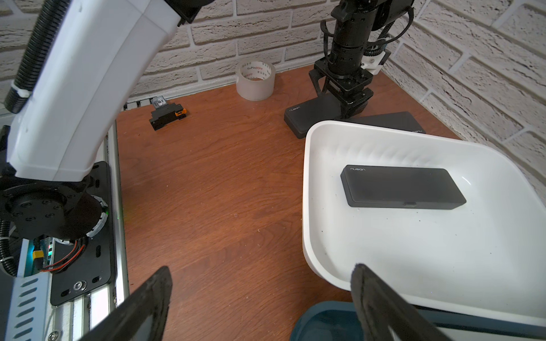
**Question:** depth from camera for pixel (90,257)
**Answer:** 10.5 inches

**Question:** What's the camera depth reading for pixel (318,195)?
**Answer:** 13.3 inches

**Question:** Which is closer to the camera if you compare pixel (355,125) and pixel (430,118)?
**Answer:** Pixel (355,125)

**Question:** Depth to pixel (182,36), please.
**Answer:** 17.5 inches

